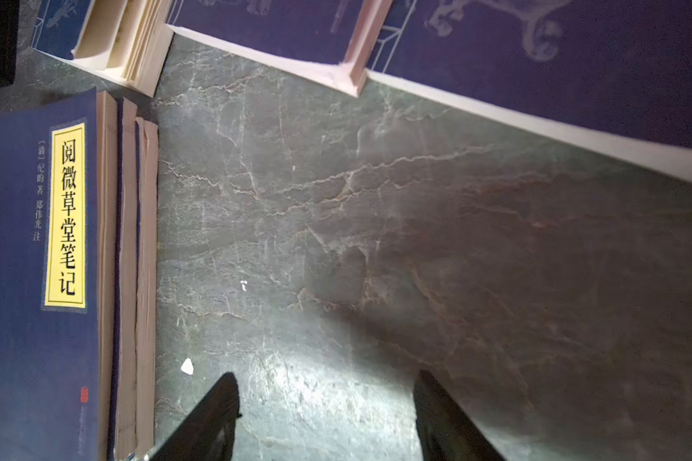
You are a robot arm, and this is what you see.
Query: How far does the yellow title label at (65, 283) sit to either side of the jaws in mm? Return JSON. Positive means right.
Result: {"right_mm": -145}
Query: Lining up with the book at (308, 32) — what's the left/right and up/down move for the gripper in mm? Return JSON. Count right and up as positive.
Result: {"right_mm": -8, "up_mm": 107}
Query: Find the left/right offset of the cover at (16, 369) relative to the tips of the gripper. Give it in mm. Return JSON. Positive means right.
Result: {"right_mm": -187}
